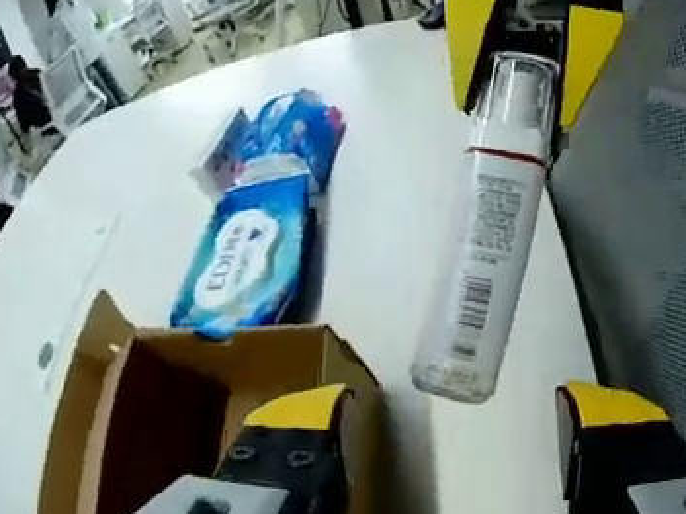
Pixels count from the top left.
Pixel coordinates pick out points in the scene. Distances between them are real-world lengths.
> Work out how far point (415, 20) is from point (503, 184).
around 70.3 cm
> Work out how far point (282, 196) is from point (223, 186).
around 10.6 cm
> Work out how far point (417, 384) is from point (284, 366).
around 14.5 cm
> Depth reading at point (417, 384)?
around 12.9 cm
